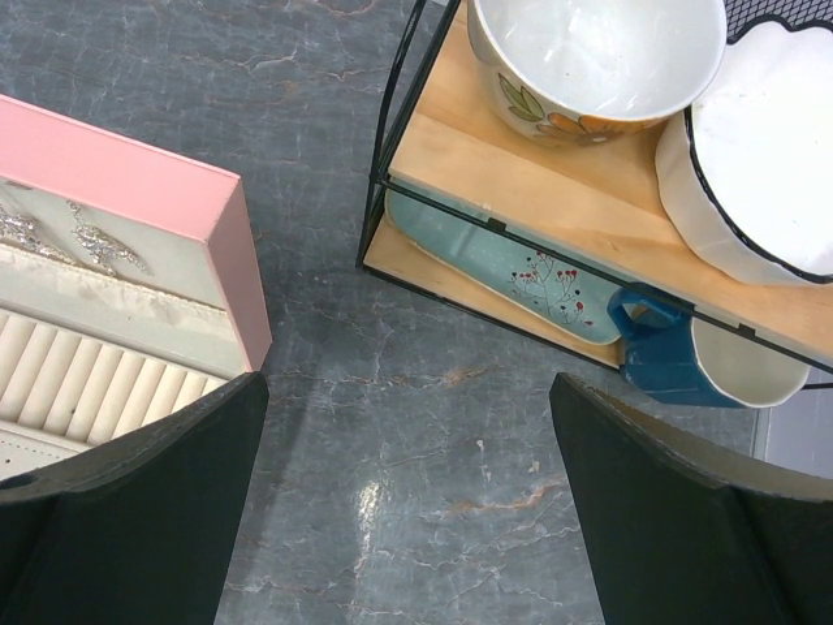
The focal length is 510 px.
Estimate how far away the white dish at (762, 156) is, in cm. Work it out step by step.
Real size ≈ 12.5 cm
Opposite edges: (743, 35), (743, 281)
Size in the image = 281 − 35 = 246 px
Distance = focal length × real size ÷ size in the image = 510 × 12.5 ÷ 246 = 25.9 cm
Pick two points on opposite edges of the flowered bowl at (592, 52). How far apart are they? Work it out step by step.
Real size ≈ 10.2 cm
Opposite edges: (478, 72), (716, 72)
Size in the image = 716 − 478 = 238 px
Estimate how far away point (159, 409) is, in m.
0.311
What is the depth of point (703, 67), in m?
0.222
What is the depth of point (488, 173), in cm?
26.3
